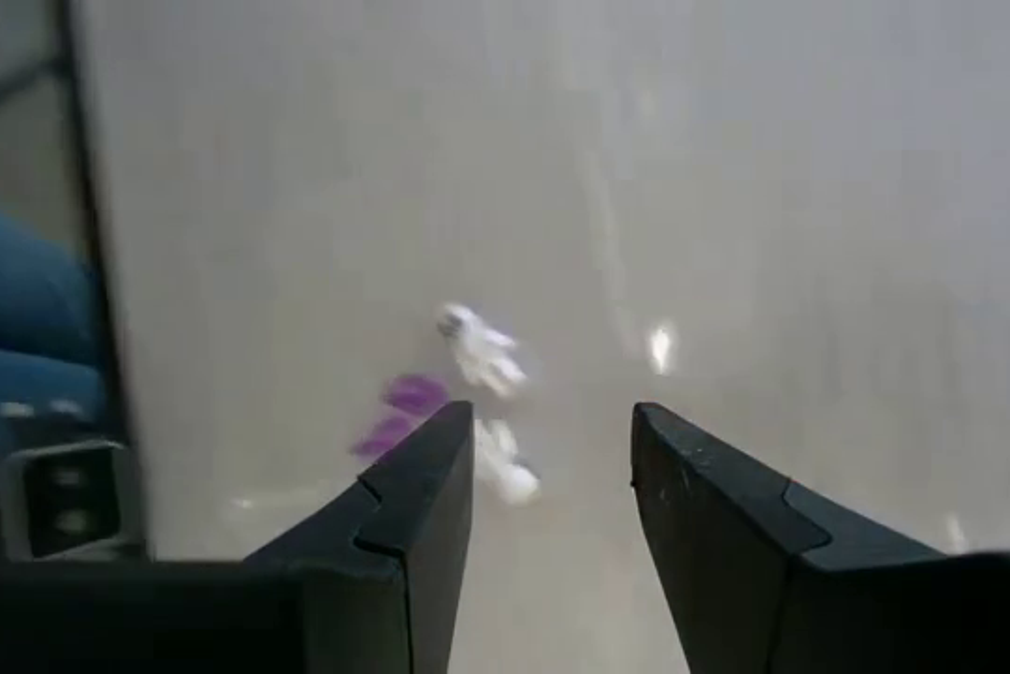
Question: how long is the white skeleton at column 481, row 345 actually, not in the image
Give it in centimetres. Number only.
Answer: 3.5

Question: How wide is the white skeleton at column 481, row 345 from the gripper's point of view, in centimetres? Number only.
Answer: 1.8

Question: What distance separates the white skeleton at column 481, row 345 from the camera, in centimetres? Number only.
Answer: 20.2

